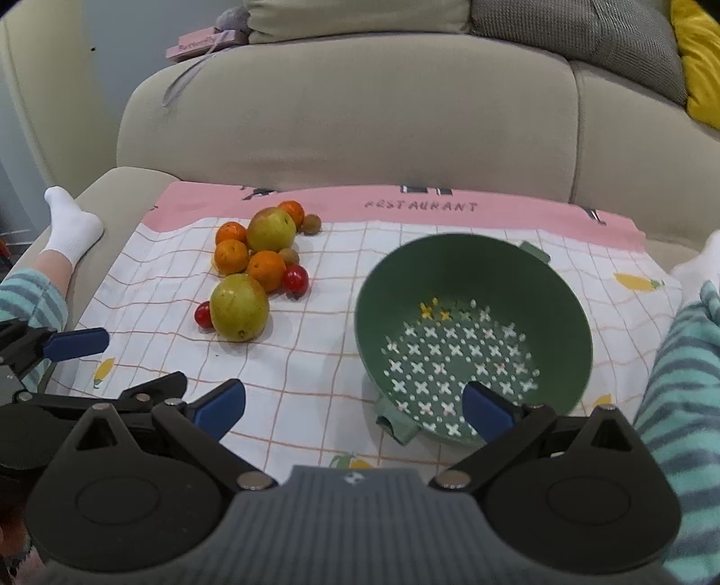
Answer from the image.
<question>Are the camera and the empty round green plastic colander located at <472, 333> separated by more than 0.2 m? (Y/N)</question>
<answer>Y</answer>
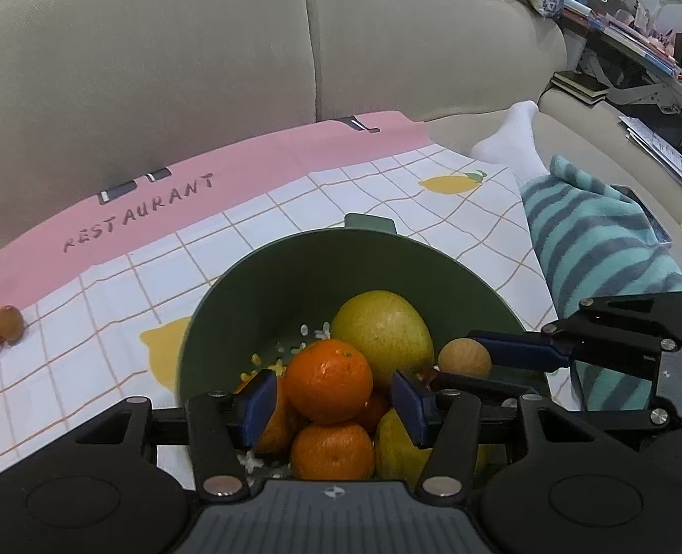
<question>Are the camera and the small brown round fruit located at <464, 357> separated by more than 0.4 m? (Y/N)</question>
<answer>N</answer>
